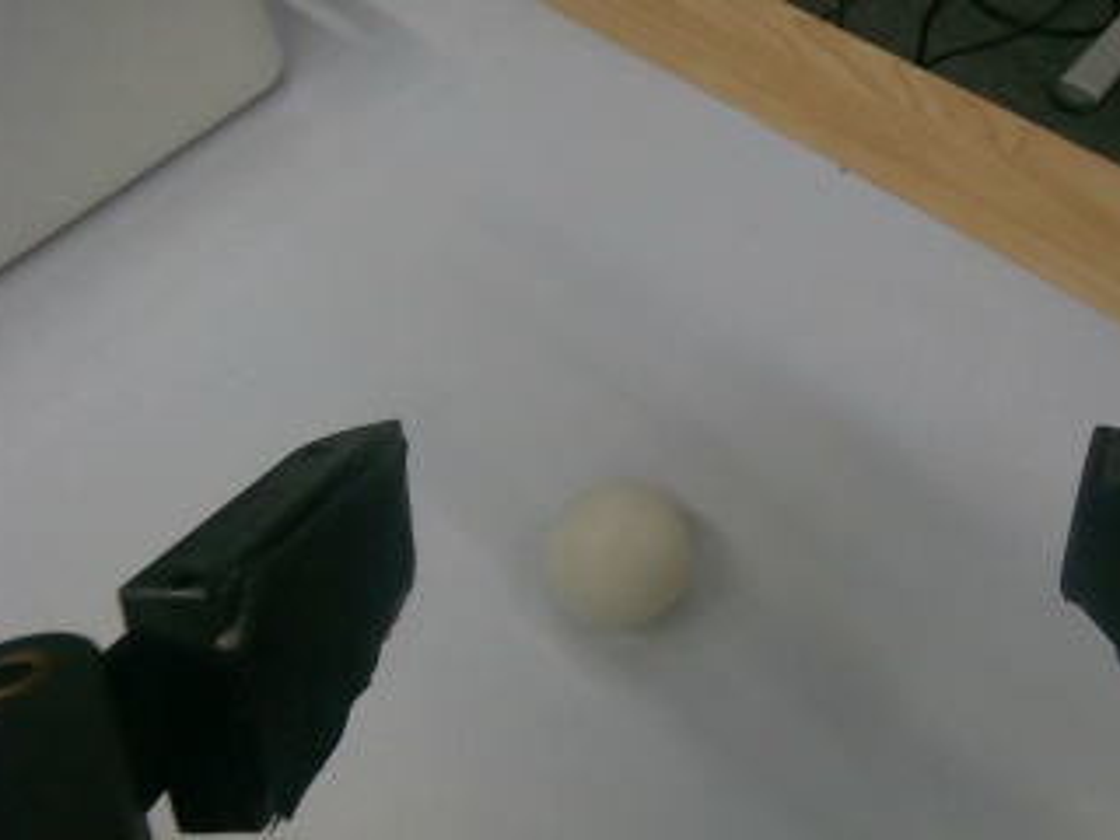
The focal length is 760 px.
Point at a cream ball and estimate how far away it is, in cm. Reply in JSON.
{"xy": [617, 554], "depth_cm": 20.1}
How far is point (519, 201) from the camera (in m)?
0.30
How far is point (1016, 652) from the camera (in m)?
0.22
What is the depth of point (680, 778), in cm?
21.0
